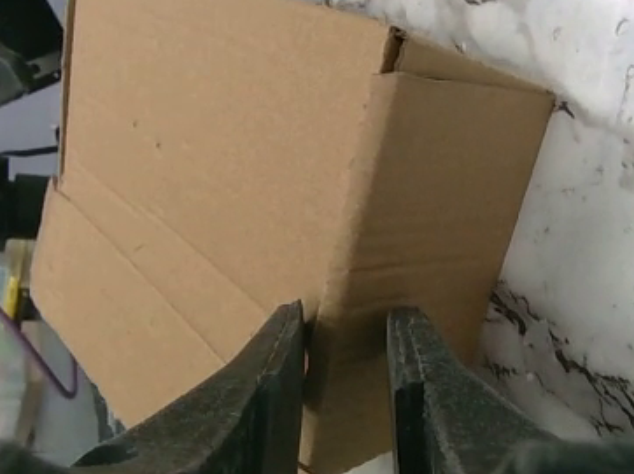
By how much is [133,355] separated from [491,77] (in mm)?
143

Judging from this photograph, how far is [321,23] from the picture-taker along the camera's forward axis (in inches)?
5.57

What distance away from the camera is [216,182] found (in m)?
0.18

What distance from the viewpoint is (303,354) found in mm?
120

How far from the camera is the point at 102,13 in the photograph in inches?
9.26

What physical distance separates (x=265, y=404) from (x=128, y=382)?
142 millimetres

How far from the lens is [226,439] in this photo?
0.257 feet

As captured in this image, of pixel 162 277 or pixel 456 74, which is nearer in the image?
pixel 456 74

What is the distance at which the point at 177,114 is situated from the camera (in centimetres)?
19.3

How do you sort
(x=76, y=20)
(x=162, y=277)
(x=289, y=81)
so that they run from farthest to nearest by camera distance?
(x=76, y=20)
(x=162, y=277)
(x=289, y=81)

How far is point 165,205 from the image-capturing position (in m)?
0.20

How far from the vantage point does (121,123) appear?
8.88 inches

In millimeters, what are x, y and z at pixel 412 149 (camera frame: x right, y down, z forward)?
(19, -17, 134)

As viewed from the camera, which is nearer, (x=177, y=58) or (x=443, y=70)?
(x=443, y=70)

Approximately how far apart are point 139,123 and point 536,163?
12.1 cm

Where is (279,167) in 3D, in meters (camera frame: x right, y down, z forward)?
(-0.008, -0.015, 0.154)

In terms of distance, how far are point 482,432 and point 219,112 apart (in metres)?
0.12

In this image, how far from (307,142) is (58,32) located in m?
0.31

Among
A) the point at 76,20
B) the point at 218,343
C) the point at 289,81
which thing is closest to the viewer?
the point at 289,81

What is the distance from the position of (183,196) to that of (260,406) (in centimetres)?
10.7

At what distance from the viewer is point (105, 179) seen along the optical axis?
0.24m

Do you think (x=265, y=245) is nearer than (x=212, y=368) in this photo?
Yes

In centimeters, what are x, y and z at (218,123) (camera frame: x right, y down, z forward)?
(-2.5, -2.8, 17.5)
